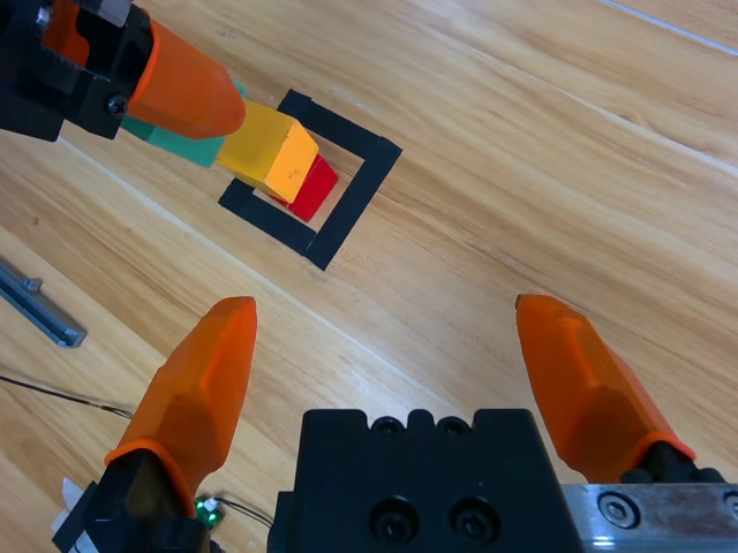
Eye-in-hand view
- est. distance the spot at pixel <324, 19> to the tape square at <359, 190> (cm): 14.1
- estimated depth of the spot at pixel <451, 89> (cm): 31.6
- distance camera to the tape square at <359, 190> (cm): 32.2
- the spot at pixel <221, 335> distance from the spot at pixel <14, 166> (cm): 40.3
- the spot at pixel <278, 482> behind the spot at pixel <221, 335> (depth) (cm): 19.5
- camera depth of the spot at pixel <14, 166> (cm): 38.8
